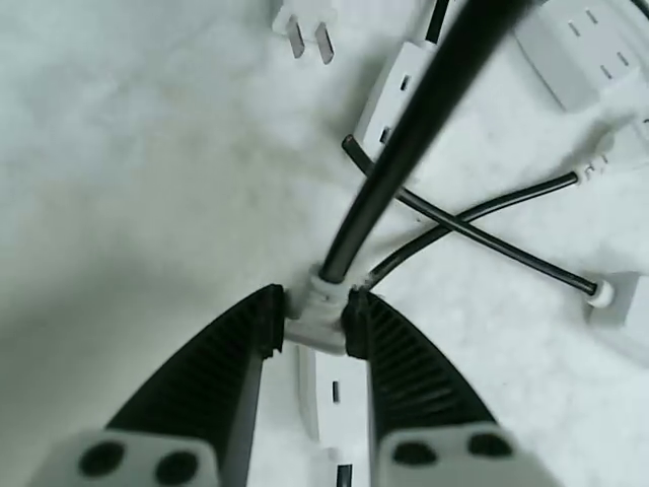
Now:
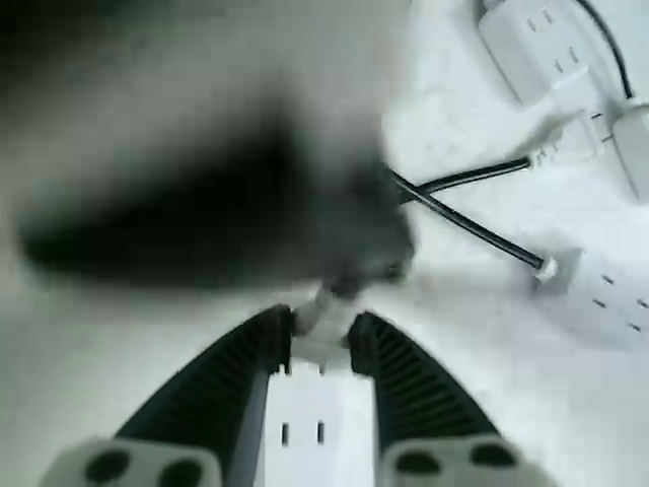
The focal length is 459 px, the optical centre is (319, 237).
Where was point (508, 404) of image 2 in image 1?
[563, 440]
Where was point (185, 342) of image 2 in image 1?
hidden
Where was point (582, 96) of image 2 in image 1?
[633, 100]
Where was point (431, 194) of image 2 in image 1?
[470, 222]
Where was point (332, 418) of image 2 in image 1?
hidden
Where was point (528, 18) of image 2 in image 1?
[571, 22]
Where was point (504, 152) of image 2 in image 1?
[549, 167]
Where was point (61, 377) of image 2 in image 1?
hidden
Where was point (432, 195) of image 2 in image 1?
[471, 223]
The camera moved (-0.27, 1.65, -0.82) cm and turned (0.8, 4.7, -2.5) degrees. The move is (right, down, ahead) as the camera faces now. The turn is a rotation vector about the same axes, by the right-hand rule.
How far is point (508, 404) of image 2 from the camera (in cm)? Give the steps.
Same point in image 1: (563, 440)
Lens distortion: small
Corrected for the turn = (563, 440) rotated by (-0.8, -4.7, 2.5) degrees = (509, 449)
Disparity in y = 449 - 404 = 45 px
Pixels from centre = 449 - 237 = 212 px
Depth = (focal length * move down - pixels from centre * move ahead) / disparity = (459 * 1.65 - 212 * (-0.82)) / 45 = (757.35 - (-173.84)) / 45 = 931.19 / 45 = 20.7 cm
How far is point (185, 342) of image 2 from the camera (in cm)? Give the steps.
Same point in image 1: hidden, so can't triangulate
Depth by eye ~ 16.1 cm
